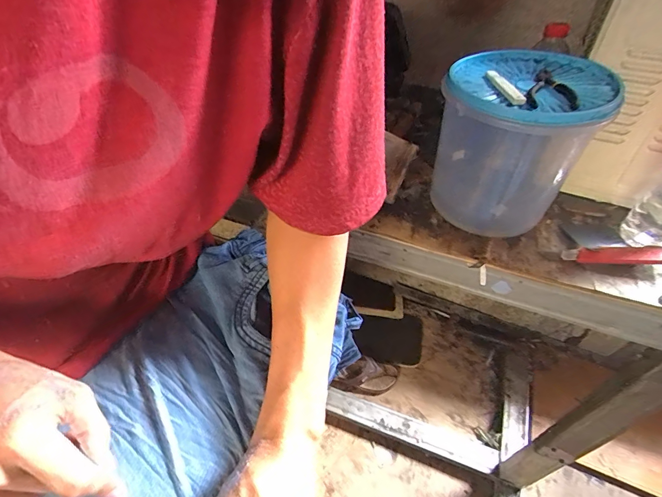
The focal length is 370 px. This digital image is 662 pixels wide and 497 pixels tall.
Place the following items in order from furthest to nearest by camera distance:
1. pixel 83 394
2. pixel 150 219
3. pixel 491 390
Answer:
pixel 491 390 > pixel 83 394 > pixel 150 219

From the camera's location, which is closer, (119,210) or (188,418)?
(119,210)

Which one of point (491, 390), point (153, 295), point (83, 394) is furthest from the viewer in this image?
point (491, 390)

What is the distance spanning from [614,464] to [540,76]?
117.0 centimetres

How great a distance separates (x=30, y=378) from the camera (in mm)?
264

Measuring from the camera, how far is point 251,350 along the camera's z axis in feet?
1.15

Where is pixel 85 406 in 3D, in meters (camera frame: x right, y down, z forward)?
(-0.191, 0.123, 0.285)

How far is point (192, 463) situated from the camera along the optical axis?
12.13 inches

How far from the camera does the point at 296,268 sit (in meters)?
0.33

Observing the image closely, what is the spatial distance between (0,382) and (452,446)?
1.12 metres

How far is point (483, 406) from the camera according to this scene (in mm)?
1169

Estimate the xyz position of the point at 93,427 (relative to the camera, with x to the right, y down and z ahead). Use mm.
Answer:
(-182, 137, 282)

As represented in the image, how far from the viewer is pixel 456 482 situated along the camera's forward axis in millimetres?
1039

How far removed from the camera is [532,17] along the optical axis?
2.074ft

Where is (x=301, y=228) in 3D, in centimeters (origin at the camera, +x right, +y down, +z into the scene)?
(-2.6, -1.7, 32.4)

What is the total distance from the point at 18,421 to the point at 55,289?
11.7 centimetres

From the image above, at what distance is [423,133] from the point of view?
73.3cm

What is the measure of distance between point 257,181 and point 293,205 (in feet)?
0.12

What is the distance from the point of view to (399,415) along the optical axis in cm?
112.1

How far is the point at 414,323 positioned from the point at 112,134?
1.26 m

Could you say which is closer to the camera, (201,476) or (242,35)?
(242,35)

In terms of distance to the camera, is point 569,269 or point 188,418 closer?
point 188,418
